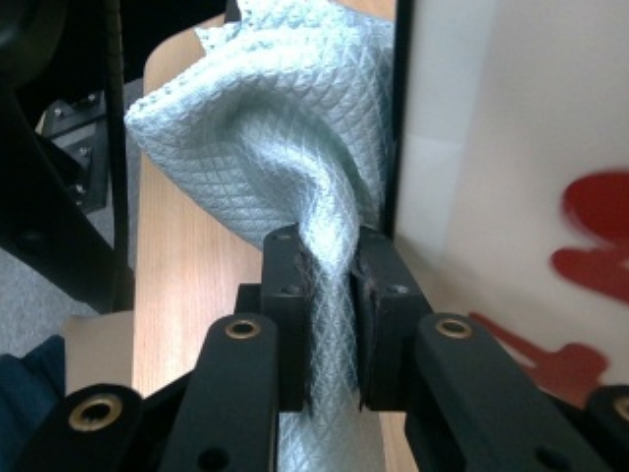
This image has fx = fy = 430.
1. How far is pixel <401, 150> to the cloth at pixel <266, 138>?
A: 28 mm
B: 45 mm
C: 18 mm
A
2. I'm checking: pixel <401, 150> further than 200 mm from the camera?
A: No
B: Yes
A
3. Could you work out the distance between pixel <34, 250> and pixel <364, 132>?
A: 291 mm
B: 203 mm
A
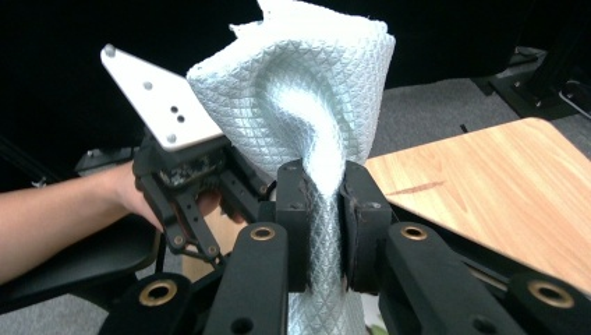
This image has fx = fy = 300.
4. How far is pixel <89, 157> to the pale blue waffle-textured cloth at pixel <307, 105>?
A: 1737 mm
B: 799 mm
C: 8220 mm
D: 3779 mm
A
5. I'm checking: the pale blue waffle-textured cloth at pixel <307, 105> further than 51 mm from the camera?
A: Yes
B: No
A
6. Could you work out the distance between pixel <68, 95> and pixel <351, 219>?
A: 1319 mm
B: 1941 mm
A
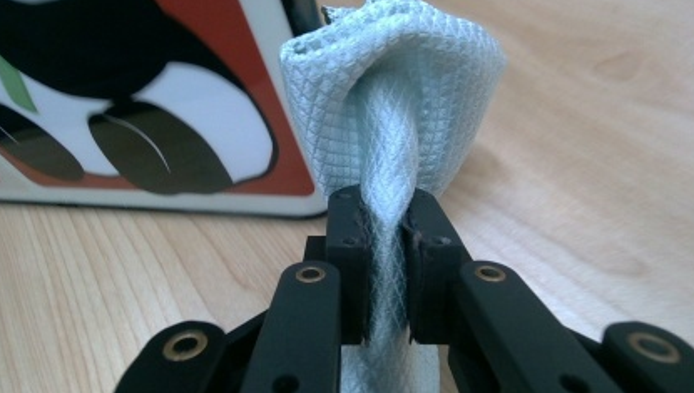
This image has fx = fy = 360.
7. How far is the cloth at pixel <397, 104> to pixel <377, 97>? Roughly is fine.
5 mm
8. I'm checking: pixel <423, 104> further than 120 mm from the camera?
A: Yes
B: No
B
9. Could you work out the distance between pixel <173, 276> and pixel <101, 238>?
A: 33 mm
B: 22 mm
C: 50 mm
C
